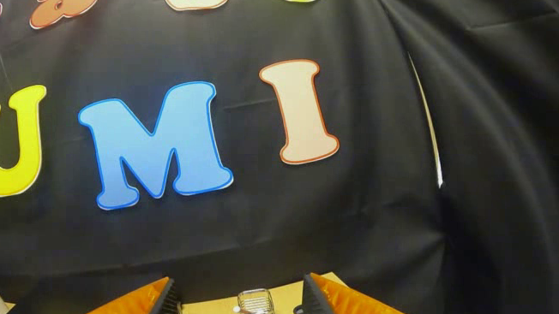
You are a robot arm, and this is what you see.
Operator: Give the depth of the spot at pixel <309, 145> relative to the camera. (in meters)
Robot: 0.719 m
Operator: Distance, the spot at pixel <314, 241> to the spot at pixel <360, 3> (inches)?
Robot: 34.4 in
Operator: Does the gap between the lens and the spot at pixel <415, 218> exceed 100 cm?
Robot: nope
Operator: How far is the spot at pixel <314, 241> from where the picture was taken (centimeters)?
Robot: 71.9 cm
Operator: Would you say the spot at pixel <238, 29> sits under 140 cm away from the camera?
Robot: yep
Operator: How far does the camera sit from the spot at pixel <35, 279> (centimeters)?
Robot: 44.2 cm
